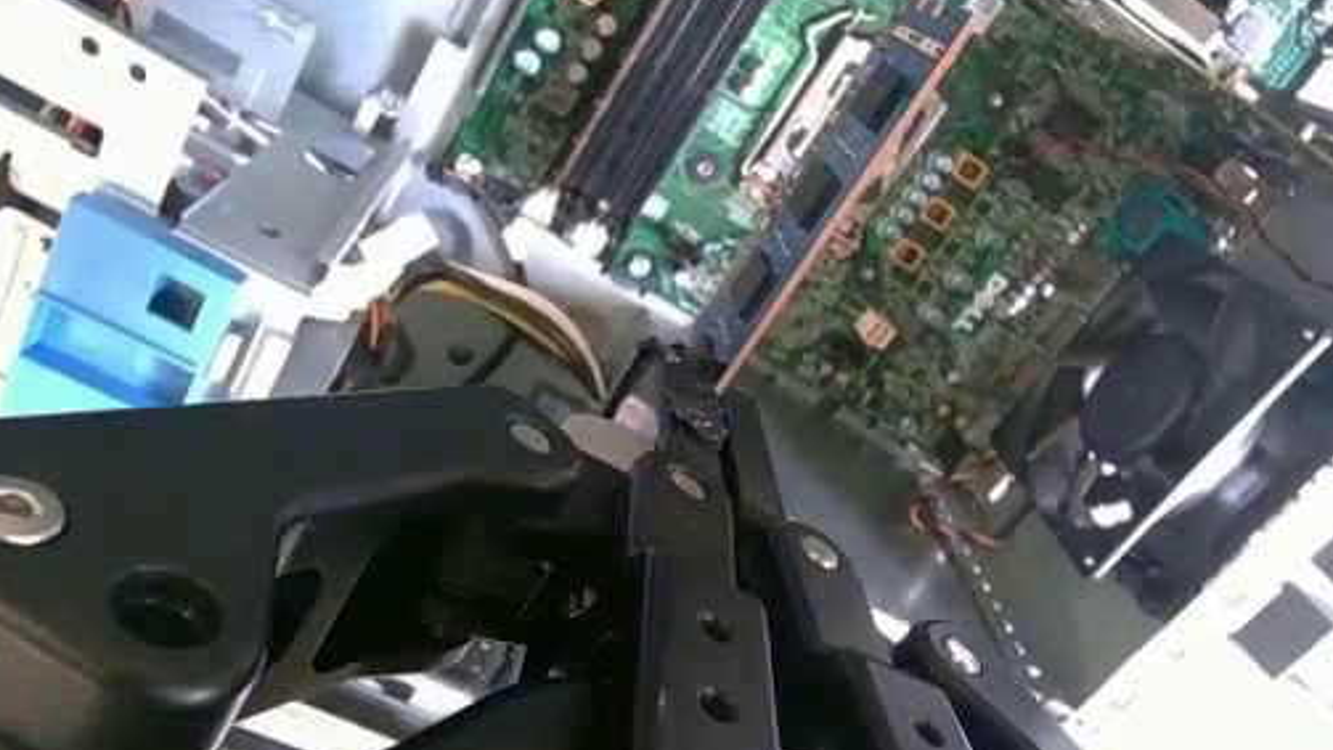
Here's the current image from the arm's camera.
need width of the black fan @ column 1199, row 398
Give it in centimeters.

Looks like 9.0 cm.

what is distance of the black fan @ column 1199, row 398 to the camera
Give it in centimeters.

Maybe 30.0 cm.

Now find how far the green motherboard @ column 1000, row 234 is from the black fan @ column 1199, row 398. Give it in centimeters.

Roughly 11.5 cm in a straight line.

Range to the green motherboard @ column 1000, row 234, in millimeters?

Somewhere near 389 mm.

